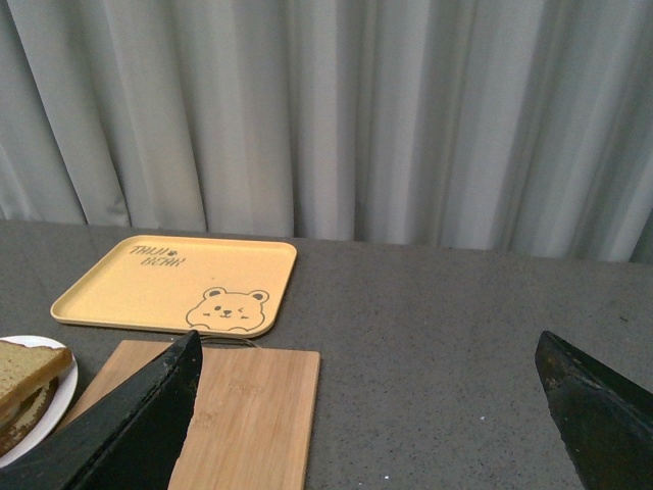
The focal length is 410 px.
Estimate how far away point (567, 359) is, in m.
0.088
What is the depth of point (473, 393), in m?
0.435
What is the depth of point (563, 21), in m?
0.553
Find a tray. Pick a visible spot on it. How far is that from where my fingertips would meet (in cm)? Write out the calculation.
Where the fingertips would meet: at (358, 341), depth ≈ 10.0 cm
Tray: at (153, 285), depth ≈ 60.7 cm
Ahead = object depth − fingertip depth = 60.7 − 10.0 = 50.7 cm
Right of the fingertips ≈ -26.8 cm
Down from the fingertips ≈ 3.0 cm
Straight-line distance = √(ahead² + right² + down²) = √(50.7² + (-26.8)² + 3.0²) = 57.4 cm
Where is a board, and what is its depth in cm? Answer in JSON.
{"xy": [245, 409], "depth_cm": 40.1}
